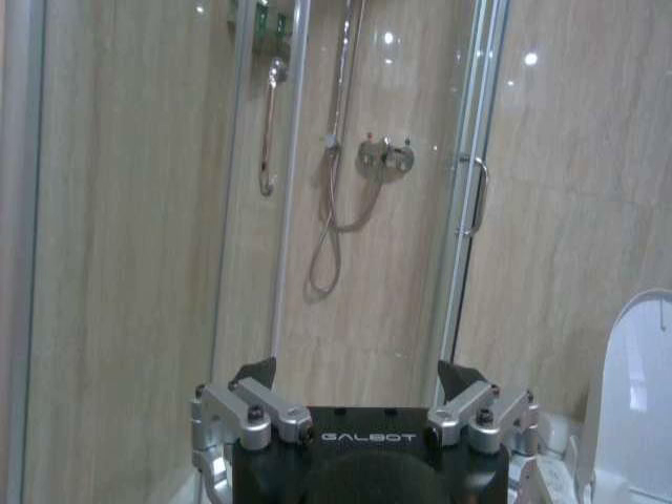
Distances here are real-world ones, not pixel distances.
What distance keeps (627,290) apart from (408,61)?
0.979 m

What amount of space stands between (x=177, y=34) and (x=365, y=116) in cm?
64.4

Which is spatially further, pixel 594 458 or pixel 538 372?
pixel 538 372

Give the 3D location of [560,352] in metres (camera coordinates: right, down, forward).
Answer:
(0.782, 0.269, 1.238)

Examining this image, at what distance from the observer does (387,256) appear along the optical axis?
128.6cm

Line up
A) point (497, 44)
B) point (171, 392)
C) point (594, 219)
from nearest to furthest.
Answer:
point (497, 44)
point (171, 392)
point (594, 219)

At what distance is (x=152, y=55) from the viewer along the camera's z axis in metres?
0.803

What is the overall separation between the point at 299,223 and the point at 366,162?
0.306 meters

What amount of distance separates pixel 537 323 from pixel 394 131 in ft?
2.419

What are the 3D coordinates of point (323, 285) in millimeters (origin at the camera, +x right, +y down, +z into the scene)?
(-75, 91, 1317)

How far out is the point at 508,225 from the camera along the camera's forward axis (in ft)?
4.059

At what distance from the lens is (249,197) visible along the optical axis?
21.51 inches

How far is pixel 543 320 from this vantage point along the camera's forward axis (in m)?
1.240

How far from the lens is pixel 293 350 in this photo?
1341 millimetres

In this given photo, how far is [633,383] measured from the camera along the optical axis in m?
0.968

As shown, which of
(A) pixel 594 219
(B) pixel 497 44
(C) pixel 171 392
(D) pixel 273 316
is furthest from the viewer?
(A) pixel 594 219

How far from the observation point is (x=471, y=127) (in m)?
0.871

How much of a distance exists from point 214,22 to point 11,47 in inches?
23.07

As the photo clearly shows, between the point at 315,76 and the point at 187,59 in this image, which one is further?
the point at 315,76

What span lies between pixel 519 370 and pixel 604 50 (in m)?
0.875

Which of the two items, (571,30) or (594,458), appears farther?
(571,30)

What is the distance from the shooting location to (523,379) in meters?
1.205

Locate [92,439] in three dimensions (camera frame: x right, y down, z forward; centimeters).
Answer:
(-55.5, 30.9, 75.0)
